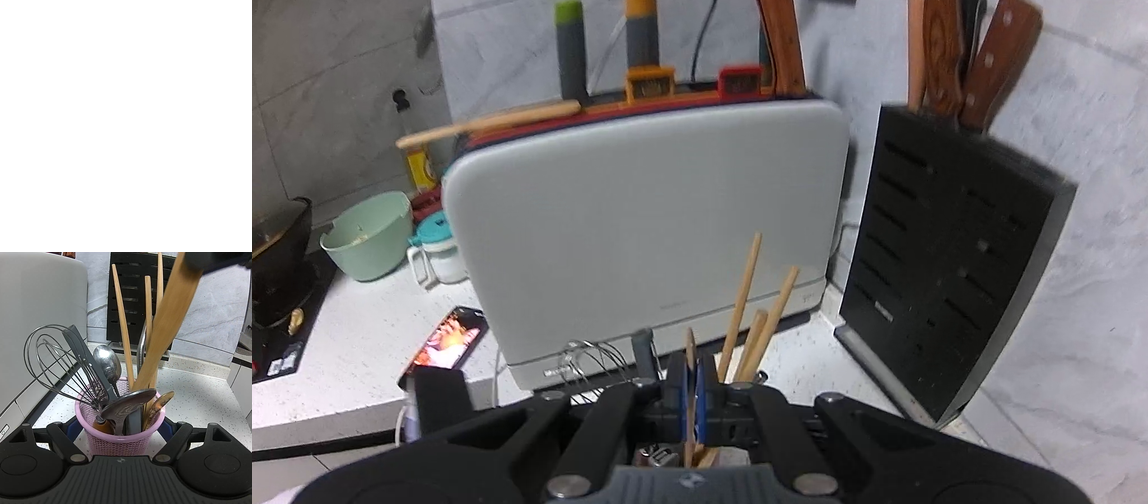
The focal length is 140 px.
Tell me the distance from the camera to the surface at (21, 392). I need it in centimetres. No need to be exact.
around 19 cm
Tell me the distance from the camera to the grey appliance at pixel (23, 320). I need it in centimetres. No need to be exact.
around 16 cm
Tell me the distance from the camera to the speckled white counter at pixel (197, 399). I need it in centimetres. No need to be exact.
around 29 cm
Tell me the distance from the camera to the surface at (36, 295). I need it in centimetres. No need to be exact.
around 17 cm
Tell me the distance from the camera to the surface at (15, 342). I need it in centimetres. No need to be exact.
around 16 cm
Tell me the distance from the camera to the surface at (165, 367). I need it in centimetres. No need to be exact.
around 40 cm
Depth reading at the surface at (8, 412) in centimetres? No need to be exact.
around 16 cm
